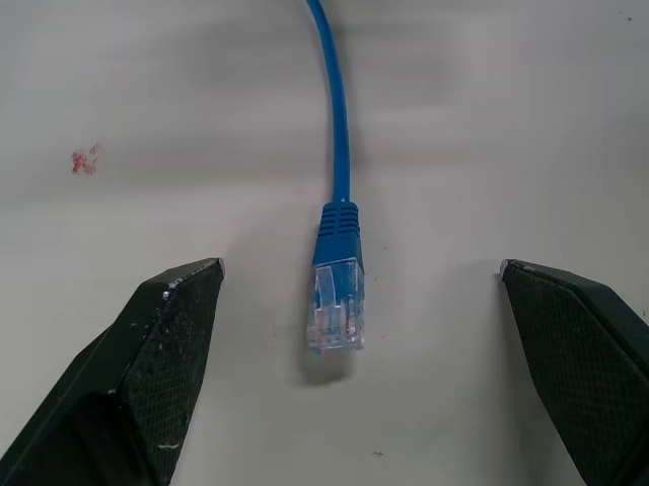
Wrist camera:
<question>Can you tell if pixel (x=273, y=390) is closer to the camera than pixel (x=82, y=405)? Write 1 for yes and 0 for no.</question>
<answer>0</answer>
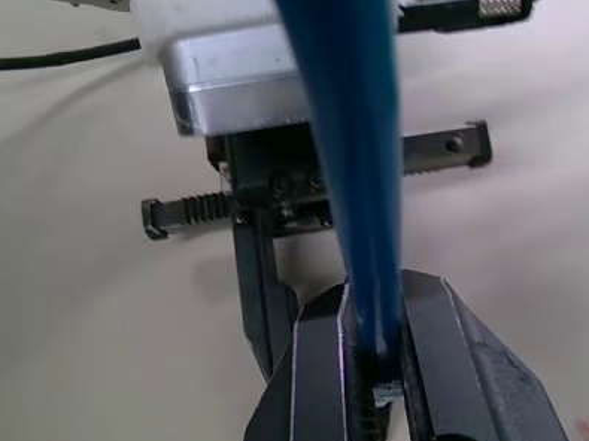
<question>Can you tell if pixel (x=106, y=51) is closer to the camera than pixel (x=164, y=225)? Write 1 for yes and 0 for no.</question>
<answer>0</answer>
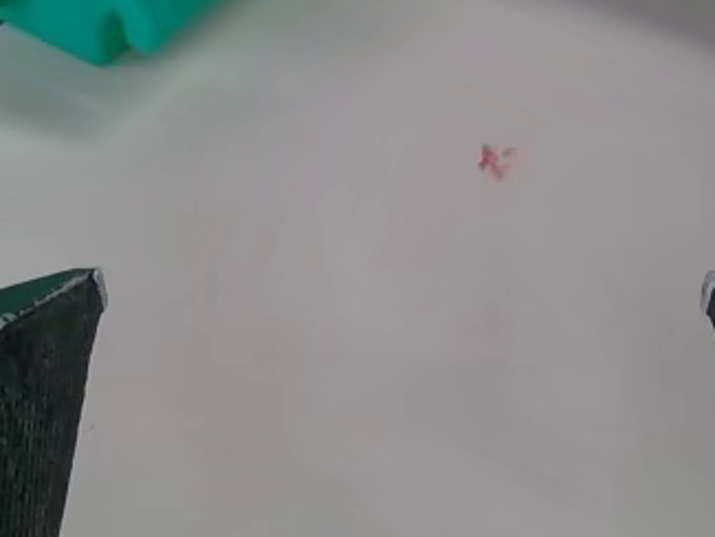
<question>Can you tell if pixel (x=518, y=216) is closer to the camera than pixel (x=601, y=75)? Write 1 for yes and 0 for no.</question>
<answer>1</answer>
